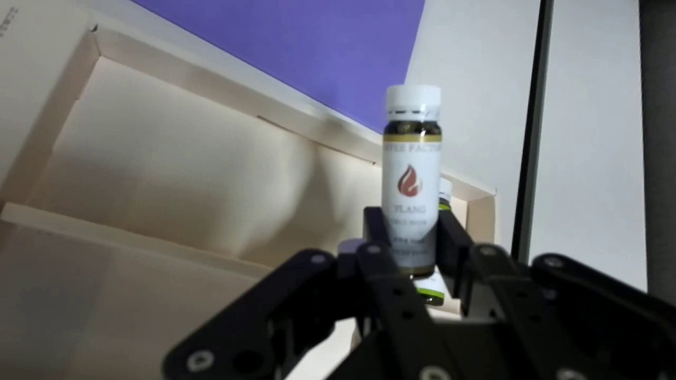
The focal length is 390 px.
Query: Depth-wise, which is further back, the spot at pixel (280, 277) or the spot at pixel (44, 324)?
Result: The spot at pixel (44, 324) is the more distant one.
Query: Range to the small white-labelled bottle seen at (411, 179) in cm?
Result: Close to 15.1 centimetres.
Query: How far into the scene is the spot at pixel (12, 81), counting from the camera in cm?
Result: 15.1 centimetres, roughly.
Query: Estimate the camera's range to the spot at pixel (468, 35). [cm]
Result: The spot at pixel (468, 35) sits about 34.5 centimetres away.
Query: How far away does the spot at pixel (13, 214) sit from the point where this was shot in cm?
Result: It's roughly 14.5 centimetres from the lens.
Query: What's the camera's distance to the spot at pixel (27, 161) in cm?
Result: Depth: 15.6 centimetres.
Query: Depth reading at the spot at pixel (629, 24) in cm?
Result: That's 51.3 centimetres.
